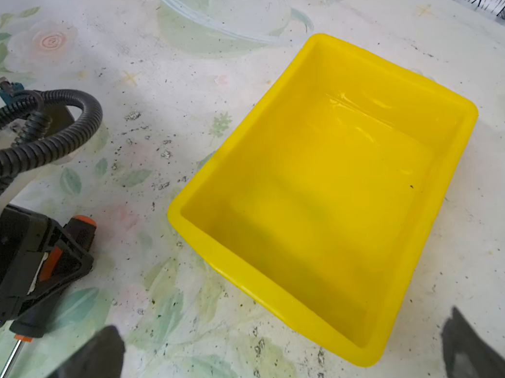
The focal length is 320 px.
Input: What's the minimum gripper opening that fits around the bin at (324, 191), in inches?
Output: 6.9 in.
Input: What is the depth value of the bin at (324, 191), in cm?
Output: 33.8 cm.
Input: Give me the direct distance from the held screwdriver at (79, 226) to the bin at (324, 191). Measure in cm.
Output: 23.9 cm.
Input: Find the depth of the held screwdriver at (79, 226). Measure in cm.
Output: 30.5 cm.
